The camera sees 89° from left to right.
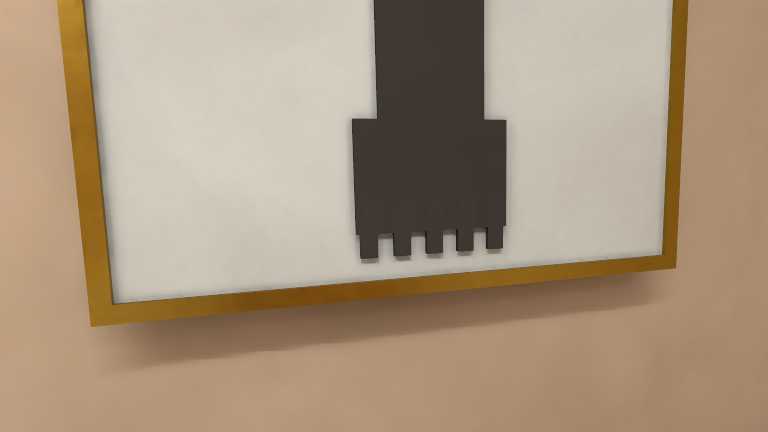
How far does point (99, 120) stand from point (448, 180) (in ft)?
1.657

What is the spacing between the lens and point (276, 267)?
1.956 ft

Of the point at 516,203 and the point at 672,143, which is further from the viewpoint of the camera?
the point at 672,143

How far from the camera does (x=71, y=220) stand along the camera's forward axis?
592mm

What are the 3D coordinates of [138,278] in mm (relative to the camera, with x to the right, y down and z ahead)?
(-347, 88, 553)

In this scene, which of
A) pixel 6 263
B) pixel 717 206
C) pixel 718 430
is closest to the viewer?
pixel 6 263

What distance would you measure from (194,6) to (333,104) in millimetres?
226

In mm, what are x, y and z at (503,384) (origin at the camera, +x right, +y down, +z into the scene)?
(243, 343, 796)

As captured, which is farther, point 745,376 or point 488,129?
point 745,376

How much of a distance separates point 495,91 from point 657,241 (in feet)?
1.459

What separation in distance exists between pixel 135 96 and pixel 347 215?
33.4 cm

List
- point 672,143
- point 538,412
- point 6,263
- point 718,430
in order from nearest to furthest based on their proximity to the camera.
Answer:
point 6,263, point 672,143, point 538,412, point 718,430

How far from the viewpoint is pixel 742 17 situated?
2.810ft

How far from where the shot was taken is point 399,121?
61.2cm

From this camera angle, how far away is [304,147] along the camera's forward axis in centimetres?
59.0

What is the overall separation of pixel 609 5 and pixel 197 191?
757 mm

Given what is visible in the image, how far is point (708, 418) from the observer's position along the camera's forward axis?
939mm

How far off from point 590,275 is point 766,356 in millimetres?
657

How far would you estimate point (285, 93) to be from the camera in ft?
1.893

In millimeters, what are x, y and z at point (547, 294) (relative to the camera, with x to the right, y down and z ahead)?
(335, 161, 802)

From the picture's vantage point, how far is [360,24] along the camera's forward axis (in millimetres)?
594

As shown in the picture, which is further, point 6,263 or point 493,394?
point 493,394

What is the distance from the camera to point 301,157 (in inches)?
23.25
